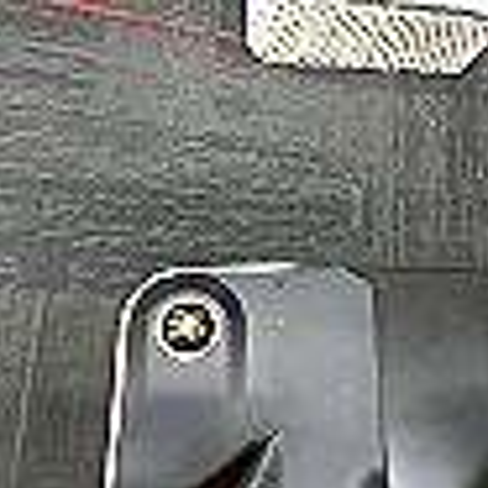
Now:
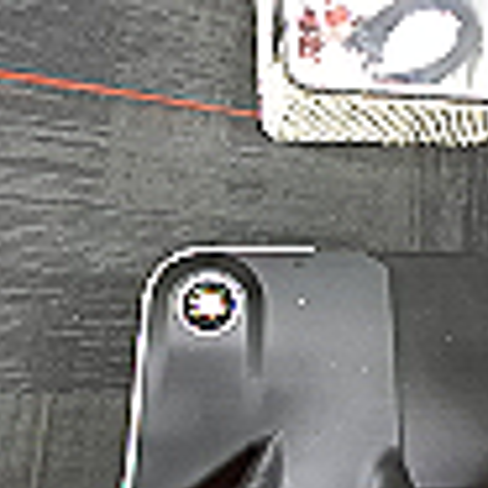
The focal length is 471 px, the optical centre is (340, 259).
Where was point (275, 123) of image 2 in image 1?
[261, 39]
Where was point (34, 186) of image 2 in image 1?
[28, 95]
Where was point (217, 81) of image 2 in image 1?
[205, 3]
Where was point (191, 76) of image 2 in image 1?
out of view
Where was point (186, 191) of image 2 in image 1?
[176, 106]
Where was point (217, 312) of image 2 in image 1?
moved
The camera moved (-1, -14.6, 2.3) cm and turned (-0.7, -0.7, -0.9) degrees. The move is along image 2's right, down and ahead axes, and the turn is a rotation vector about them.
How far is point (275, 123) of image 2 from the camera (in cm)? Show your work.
Same point in image 1: (261, 39)
Lens distortion: small
Without the rotation = (261, 39) rotated by (0.7, 0.7, 0.9) degrees = (270, 31)
Disparity in y = 31 − 123 = -92 px
Pixels from centre = 31 − 259 = -228 px
Depth = (focal length × move down − pixels from centre × move ahead) ÷ disparity = (471 × (-14.6) − (-228) × 2.3) ÷ (-92) = (-6876.6 − (-524.4)) ÷ (-92) = -6352.2 ÷ (-92) = 69.0 cm
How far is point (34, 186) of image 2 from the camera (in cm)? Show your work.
Same point in image 1: (28, 95)
Lens distortion: small
Without the rotation = (28, 95) rotated by (0.7, 0.7, 0.9) degrees = (38, 85)
Disparity in y = 85 − 186 = -101 px
Pixels from centre = 85 − 259 = -174 px
Depth = (focal length × move down − pixels from centre × move ahead) ÷ disparity = (471 × (-14.6) − (-174) × 2.3) ÷ (-101) = (-6876.6 − (-400.2)) ÷ (-101) = -6476.4 ÷ (-101) = 64.1 cm
